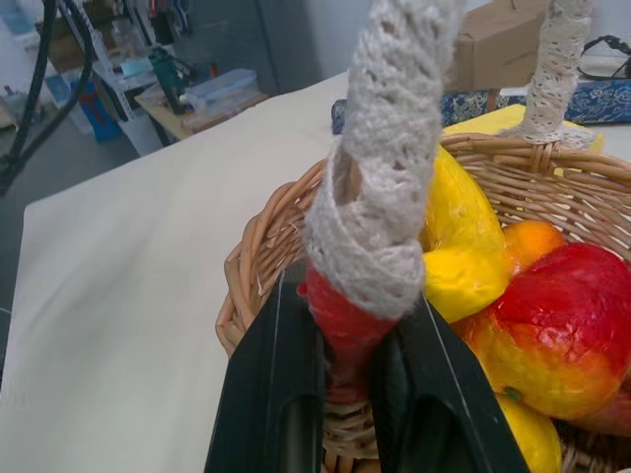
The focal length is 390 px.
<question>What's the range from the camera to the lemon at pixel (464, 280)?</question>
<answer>Around 137 millimetres</answer>
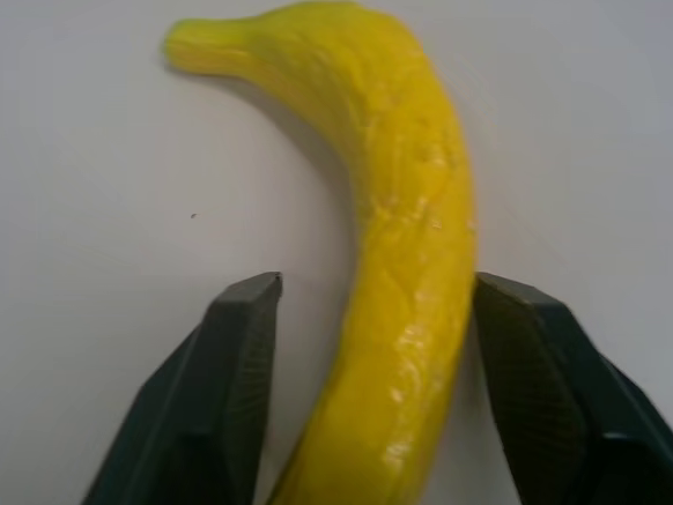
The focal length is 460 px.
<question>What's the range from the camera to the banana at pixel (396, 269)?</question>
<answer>Around 73 millimetres</answer>
